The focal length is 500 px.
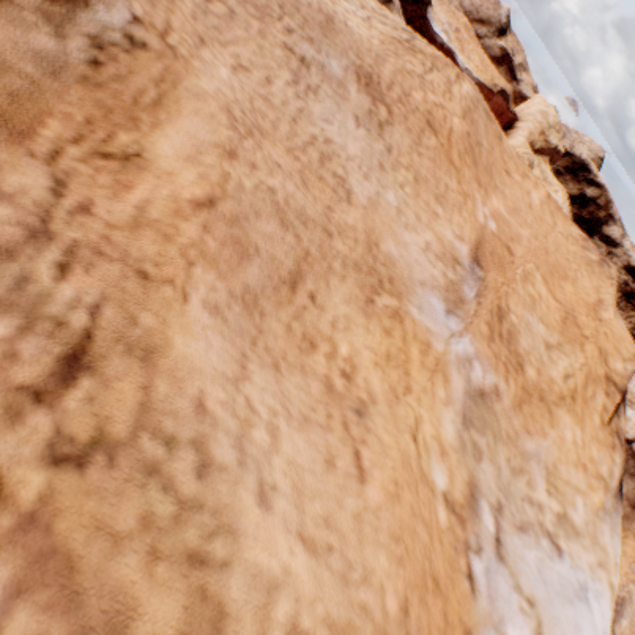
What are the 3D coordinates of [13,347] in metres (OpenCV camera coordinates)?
(-1.83, 0.17, 2.97)

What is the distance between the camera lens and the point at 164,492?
296 centimetres

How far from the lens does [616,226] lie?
5093cm

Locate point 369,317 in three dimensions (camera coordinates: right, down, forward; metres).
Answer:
(0.58, -0.03, 5.81)

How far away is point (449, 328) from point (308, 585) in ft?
13.3

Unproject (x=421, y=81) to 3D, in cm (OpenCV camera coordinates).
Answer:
(180, -415, 850)

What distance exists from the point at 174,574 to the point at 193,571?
10 cm

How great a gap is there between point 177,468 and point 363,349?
281 cm

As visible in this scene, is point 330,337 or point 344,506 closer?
point 344,506

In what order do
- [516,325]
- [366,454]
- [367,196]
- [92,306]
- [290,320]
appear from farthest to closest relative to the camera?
[516,325] → [367,196] → [290,320] → [366,454] → [92,306]

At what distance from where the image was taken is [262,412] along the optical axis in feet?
12.6

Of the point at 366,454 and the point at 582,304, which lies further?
the point at 582,304

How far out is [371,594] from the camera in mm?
3436

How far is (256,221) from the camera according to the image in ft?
16.3

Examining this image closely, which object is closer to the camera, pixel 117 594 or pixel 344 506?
pixel 117 594

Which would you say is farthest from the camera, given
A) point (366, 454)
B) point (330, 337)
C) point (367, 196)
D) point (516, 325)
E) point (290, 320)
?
point (516, 325)

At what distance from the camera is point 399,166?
7257mm

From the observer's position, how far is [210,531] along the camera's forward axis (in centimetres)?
296

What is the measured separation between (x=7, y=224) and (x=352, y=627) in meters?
3.29

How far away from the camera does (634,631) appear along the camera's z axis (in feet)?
68.9

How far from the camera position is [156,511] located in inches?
114

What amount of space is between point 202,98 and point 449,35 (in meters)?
33.8

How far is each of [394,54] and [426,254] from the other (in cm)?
404
